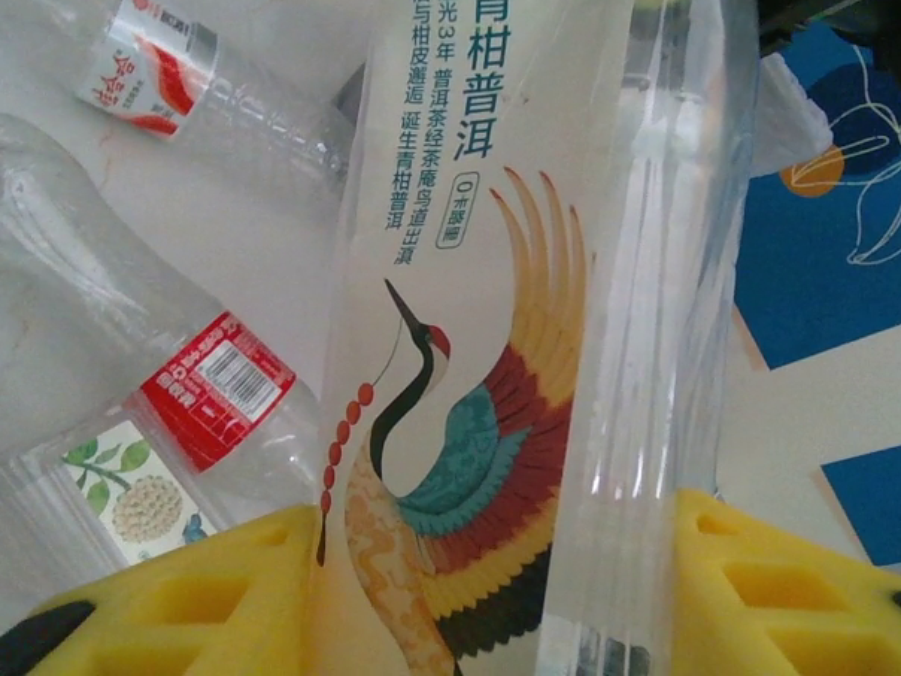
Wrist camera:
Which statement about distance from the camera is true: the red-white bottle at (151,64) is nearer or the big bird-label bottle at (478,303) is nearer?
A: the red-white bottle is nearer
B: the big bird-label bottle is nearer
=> B
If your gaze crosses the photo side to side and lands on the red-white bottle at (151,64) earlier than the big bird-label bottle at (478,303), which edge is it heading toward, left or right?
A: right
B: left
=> A
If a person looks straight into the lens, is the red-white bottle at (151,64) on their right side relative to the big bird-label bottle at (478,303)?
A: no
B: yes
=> B
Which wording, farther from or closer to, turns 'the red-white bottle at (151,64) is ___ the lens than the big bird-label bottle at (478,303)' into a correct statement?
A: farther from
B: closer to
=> A
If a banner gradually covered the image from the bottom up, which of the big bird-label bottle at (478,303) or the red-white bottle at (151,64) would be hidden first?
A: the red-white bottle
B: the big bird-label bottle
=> B
